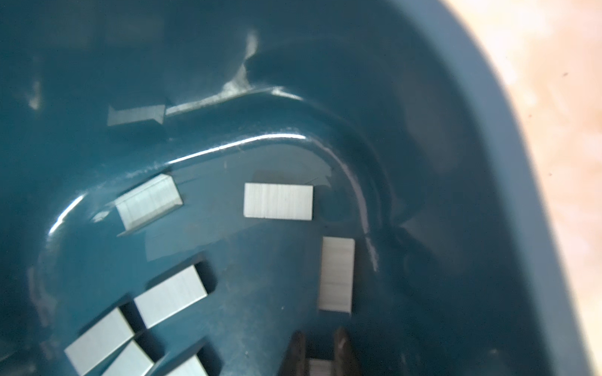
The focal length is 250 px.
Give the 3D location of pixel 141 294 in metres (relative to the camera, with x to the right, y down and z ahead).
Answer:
(-0.061, 0.039, 0.100)

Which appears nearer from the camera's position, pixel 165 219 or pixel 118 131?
pixel 118 131

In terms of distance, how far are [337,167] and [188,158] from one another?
0.06 meters

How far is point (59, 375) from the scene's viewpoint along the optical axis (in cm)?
10.2

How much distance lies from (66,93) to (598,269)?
17.7 centimetres

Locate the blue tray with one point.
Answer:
(465,170)

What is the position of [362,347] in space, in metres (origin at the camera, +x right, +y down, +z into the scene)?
(0.023, 0.056, 0.090)

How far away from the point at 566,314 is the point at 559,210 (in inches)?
3.41

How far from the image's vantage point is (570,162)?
8.9 centimetres

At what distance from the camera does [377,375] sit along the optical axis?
0.289 ft

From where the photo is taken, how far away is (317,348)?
9.2cm

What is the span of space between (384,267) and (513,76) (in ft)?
0.28

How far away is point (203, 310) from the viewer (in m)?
0.10

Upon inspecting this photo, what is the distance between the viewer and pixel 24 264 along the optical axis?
0.10 metres

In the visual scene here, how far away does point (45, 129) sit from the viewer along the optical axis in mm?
76

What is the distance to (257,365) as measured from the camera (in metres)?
0.10
